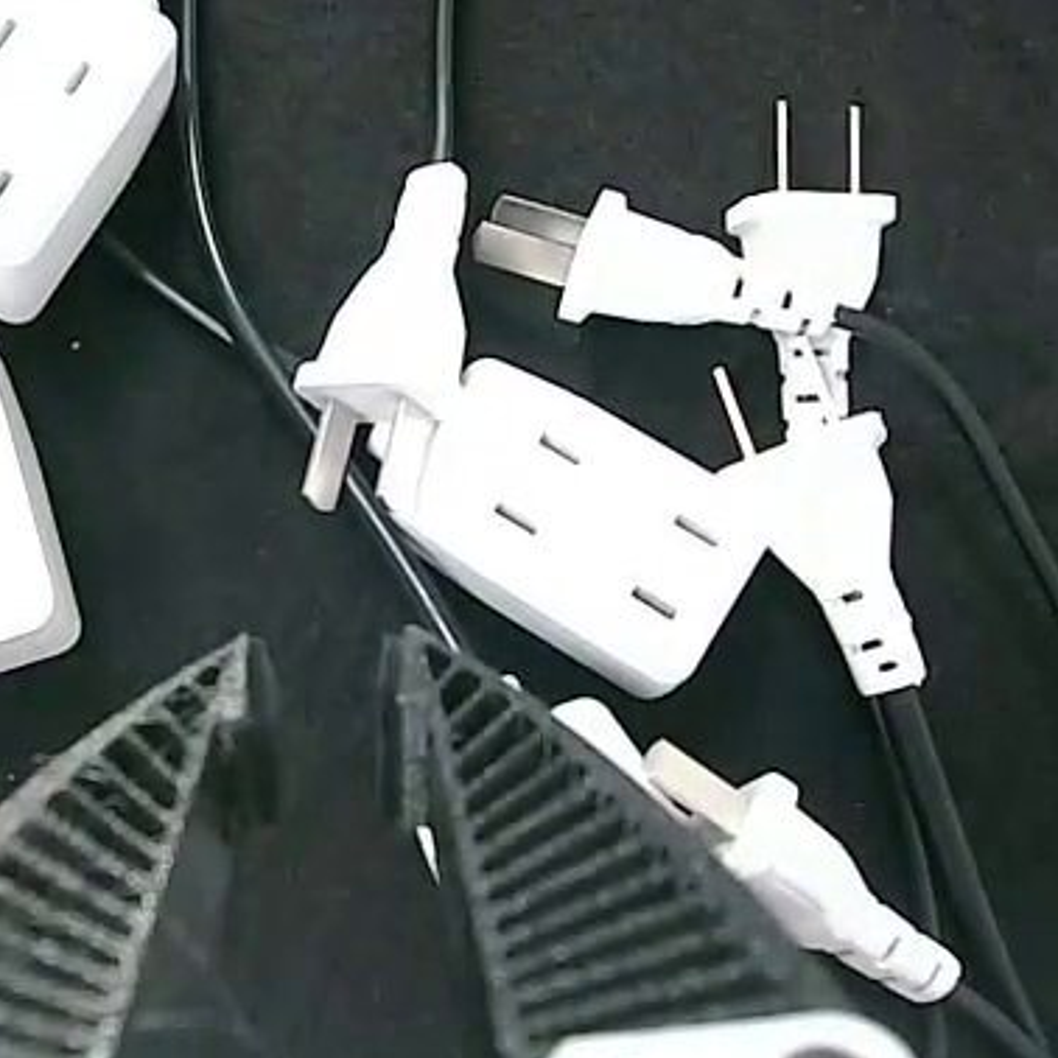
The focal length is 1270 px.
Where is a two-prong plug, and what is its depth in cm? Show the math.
Position in the image: (384, 365)
Edge pixels: (323, 510), (463, 175)
Size in pixels = √((463 − 323)² + (510 − 175)²) = 363 px
Real size ≈ 5.4 cm
Distance = focal length × real size ÷ size in pixels = 1270 × 5.4 ÷ 363 = 18.9 cm
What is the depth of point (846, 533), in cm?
18.3
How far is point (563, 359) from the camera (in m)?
0.199
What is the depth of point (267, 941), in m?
0.180
